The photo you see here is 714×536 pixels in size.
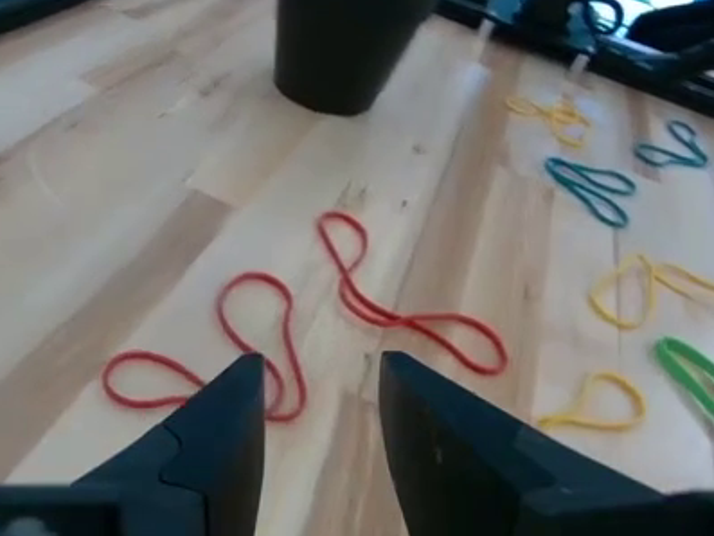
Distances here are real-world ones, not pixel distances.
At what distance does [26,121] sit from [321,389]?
239 mm

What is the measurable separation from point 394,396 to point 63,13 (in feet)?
1.546

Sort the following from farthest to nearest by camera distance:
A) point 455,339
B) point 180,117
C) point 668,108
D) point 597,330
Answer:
1. point 668,108
2. point 180,117
3. point 597,330
4. point 455,339

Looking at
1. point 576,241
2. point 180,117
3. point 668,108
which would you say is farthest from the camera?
point 668,108

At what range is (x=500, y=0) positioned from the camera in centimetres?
71.1

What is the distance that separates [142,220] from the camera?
29.5cm

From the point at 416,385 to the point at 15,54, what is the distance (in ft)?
1.333

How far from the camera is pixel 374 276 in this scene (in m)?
0.319

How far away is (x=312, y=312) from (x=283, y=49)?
234mm

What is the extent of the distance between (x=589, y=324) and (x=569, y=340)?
0.93 inches

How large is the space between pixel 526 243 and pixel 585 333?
7.4 centimetres

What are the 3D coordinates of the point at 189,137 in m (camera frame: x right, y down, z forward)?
(-0.107, -0.083, 0.361)

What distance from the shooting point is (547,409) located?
11.31 inches

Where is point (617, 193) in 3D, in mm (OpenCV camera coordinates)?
(198, -57, 480)

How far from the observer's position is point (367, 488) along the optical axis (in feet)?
0.741

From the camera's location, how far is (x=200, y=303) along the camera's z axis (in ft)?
0.874

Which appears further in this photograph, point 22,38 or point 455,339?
point 22,38

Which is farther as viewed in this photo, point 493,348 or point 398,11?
point 398,11

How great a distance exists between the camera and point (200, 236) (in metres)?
0.299

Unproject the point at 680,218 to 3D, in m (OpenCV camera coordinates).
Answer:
(0.243, -0.037, 0.479)

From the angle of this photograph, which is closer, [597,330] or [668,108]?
[597,330]

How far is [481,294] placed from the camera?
1.105 feet

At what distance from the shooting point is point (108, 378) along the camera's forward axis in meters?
0.222
